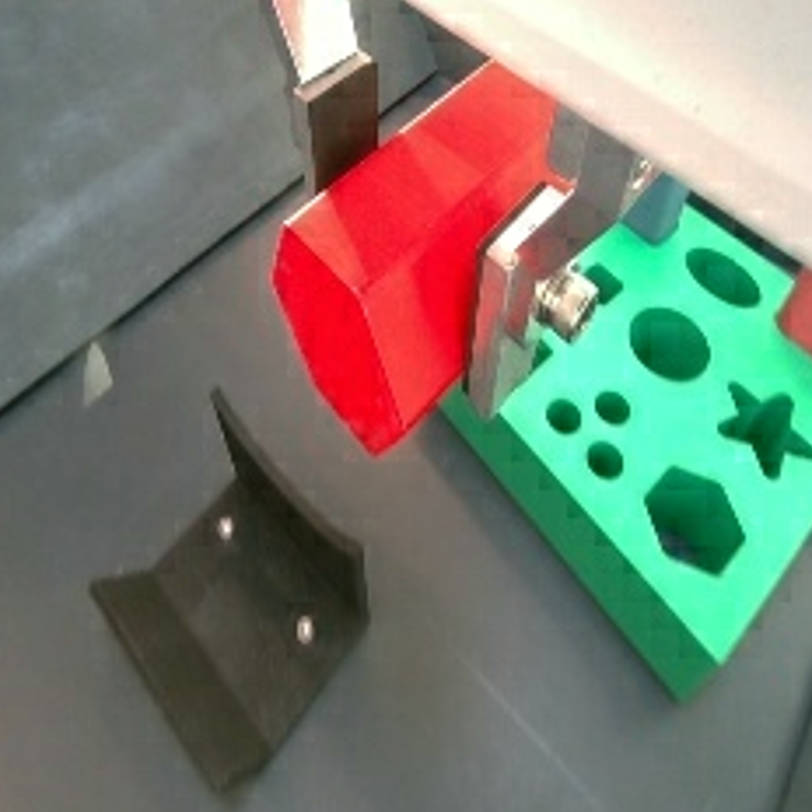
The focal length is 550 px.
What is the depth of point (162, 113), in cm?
47.8
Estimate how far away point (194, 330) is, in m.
0.45
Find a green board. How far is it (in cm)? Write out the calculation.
Pixel: (680, 453)
Edges: (554, 541), (792, 347)
Span in the image = sqrt((792 - 554)^2 + (541 - 347)^2) = 307 px
Real span: about 19.1 cm
Depth = focal length * real span / span in the image = 550 * 19.1 / 307 = 34.2 cm
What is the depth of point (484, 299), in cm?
11.2
